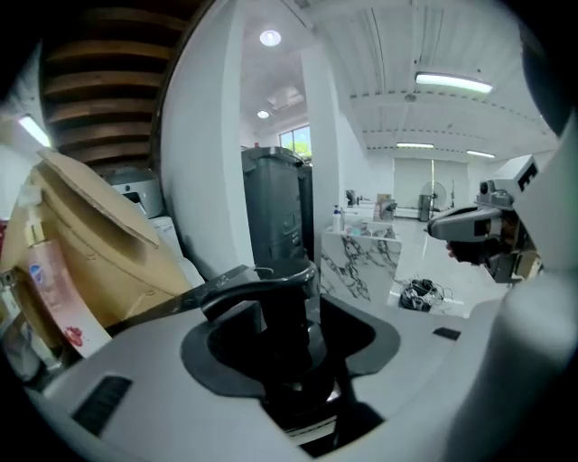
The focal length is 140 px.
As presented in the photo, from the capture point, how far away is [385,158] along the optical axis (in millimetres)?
4299

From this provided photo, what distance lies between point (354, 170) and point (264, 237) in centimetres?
493.3

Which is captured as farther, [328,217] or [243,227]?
[328,217]

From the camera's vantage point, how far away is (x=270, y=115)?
164.56 inches

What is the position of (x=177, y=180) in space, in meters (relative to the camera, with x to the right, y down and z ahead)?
(-0.954, -0.423, 0.934)

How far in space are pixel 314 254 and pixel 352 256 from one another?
631 millimetres

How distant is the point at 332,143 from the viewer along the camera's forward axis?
98.5cm

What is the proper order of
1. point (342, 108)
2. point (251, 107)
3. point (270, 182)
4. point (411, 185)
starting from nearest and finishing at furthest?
1. point (270, 182)
2. point (342, 108)
3. point (251, 107)
4. point (411, 185)

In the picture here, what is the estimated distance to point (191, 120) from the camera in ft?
1.97

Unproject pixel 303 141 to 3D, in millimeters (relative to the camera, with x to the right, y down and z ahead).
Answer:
(529, -3258, 4439)

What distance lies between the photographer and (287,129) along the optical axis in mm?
4216

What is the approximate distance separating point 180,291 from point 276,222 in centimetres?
66.5

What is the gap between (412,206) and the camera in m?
4.35

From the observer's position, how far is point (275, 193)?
0.83 m

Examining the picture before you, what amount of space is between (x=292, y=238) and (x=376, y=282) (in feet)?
2.06

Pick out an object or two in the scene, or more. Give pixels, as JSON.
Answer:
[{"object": "dark bottle", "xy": [277, 293]}]

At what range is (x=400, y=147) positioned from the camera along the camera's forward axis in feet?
12.68

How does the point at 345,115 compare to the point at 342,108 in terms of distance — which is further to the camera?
the point at 345,115
